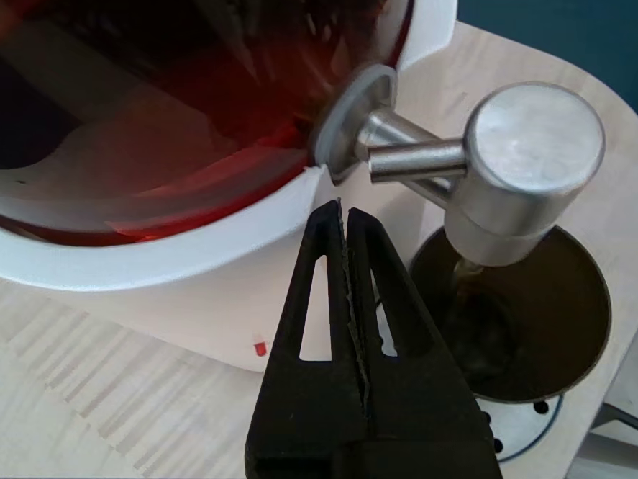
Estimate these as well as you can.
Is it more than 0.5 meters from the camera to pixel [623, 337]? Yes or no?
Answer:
No.
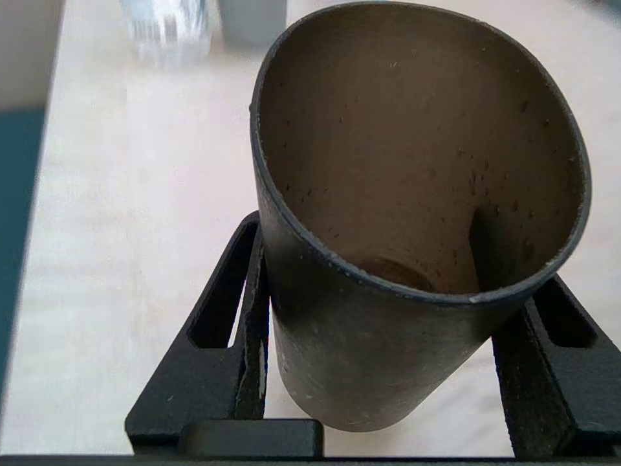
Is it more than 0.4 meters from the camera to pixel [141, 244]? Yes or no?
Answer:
No.
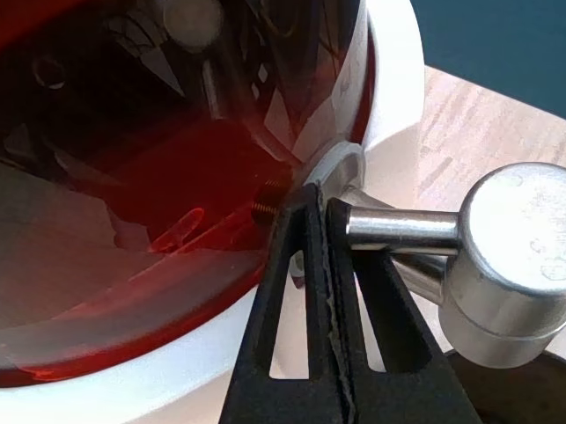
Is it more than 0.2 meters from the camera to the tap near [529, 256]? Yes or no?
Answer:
No.
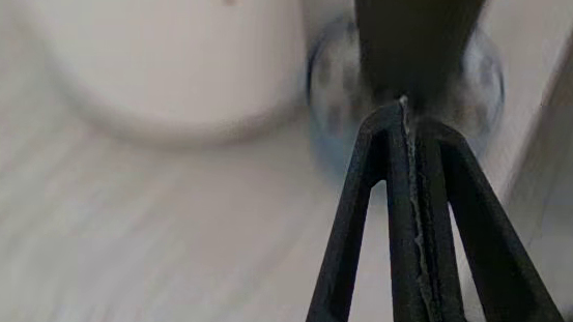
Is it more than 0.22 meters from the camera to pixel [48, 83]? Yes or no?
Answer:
Yes.
